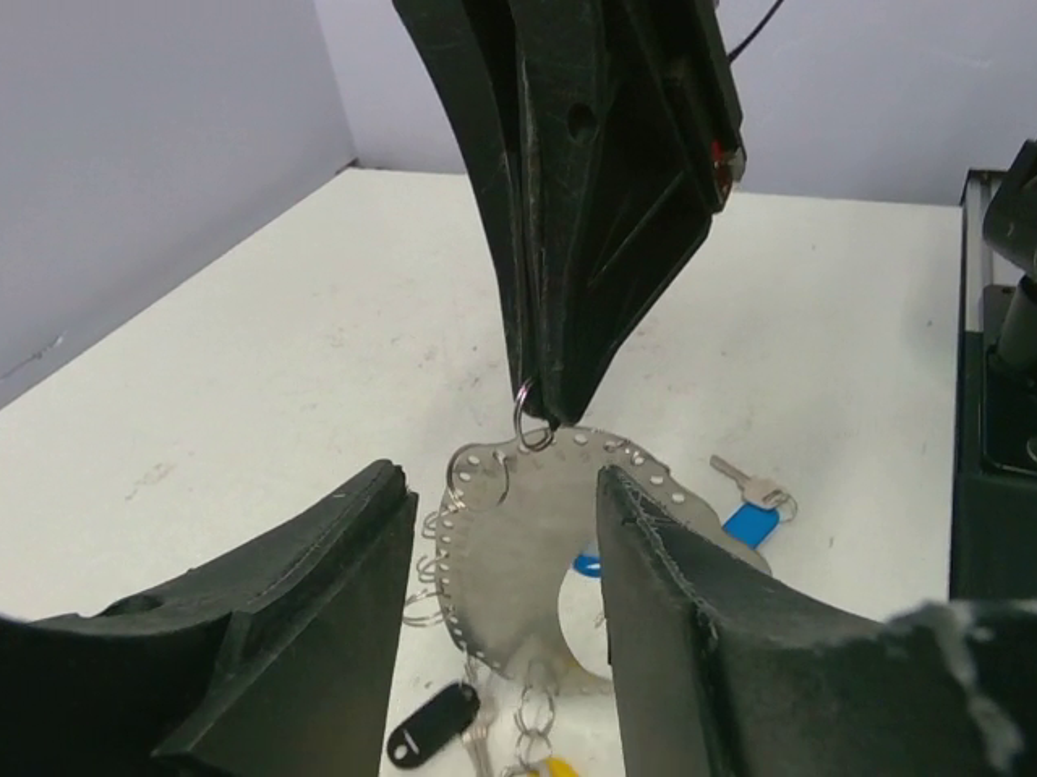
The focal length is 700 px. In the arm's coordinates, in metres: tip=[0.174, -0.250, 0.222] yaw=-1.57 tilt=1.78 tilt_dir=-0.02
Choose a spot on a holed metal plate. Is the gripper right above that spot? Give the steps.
Holed metal plate: at (514, 533)
Where the gripper would land: below the image
Gap right in the image ≈ -0.006 m
Gap up in the image ≈ 0.037 m
Image right, in the arm's axes = (cos(yaw), sin(yaw)) = (cos(-1.57), sin(-1.57)) = (0.001, -1.000)
Image up, in the arm's axes = (-sin(yaw), cos(yaw)) = (1.000, 0.001)
Move = gap right × image right + gap up × image up = -0.006 × (0.001, -1.000) + 0.037 × (1.000, 0.001) = (0.037, 0.006) m
Target = tip + move = (0.174, -0.250) + (0.037, 0.006) = (0.211, -0.244) m
Distance to move = √(0.037² + 0.006²) = 0.037 m
Lined up (within 0.02 m)? 0.037 ≥ 0.02, so no
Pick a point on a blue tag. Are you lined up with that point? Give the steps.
Blue tag: at (752, 522)
Where the gripper would land: below the image
Gap right in the image ≈ 0.106 m
Gap up in the image ≈ 0.158 m
Image right, in the arm's axes = (cos(yaw), sin(yaw)) = (cos(-1.57), sin(-1.57)) = (0.001, -1.000)
Image up, in the arm's axes = (-sin(yaw), cos(yaw)) = (1.000, 0.001)
Move = gap right × image right + gap up × image up = 0.106 × (0.001, -1.000) + 0.158 × (1.000, 0.001) = (0.158, -0.106) m
Target = tip + move = (0.174, -0.250) + (0.158, -0.106) = (0.332, -0.356) m
Distance to move = √(0.158² + (-0.106)²) = 0.190 m
Lined up (within 0.02 m)? 0.190 ≥ 0.02, so no
